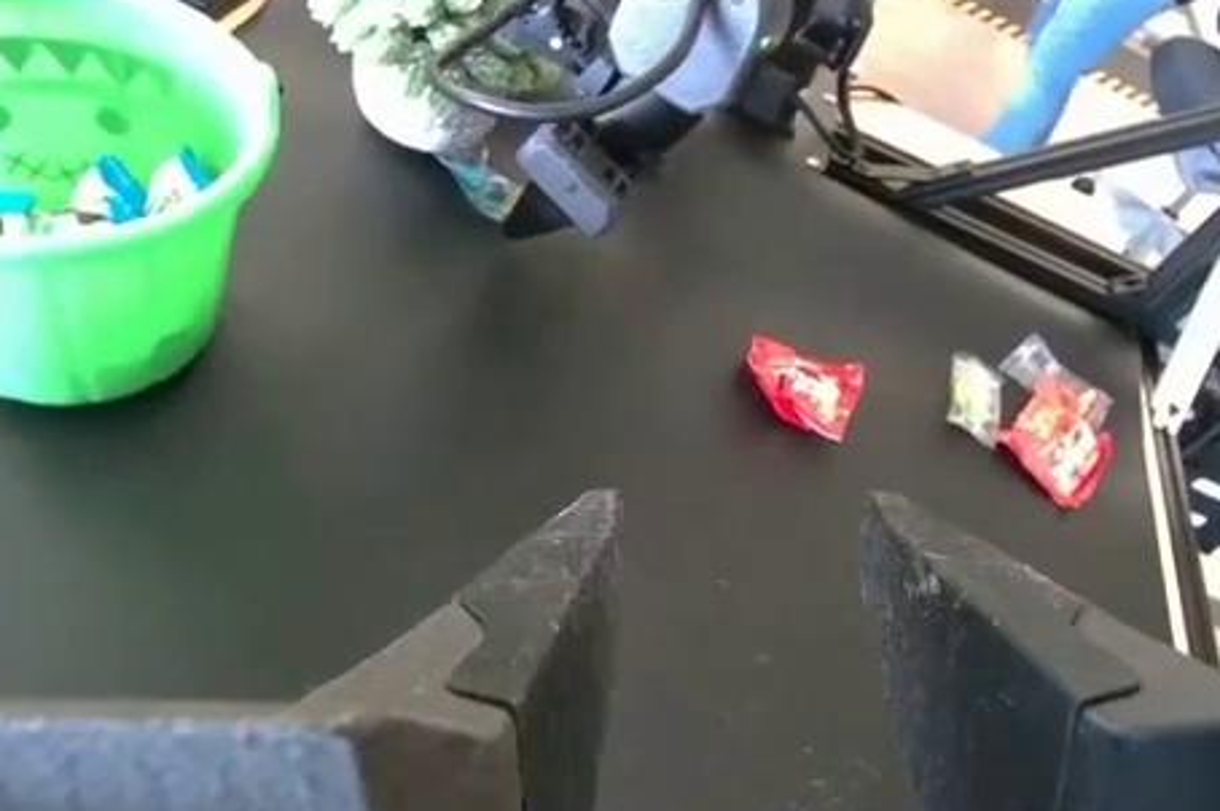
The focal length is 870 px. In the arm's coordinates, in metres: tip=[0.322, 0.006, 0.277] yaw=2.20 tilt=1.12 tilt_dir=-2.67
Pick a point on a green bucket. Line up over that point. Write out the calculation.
Green bucket: pixel (36, 192)
Where the gripper would land: below the picture
Offset right in the picture ≈ -0.249 m
Offset up in the picture ≈ 0.279 m
Picture right, in the arm's axes = (cos(yaw), sin(yaw)) = (cos(2.20), sin(2.20)) = (-0.589, 0.808)
Picture up, in the arm's axes = (-sin(yaw), cos(yaw)) = (-0.808, -0.589)
Move = offset right · picture right + offset up · picture up = -0.249 · (-0.589, 0.808) + 0.279 · (-0.808, -0.589) = (-0.079, -0.366) m
New position = tip + move = (0.322, 0.006) + (-0.079, -0.366) = (0.243, -0.360) m
Distance to move = √((-0.079)² + (-0.366)²) = 0.374 m
Lined up already (within 0.02 m)? 0.374 ≥ 0.02, so no
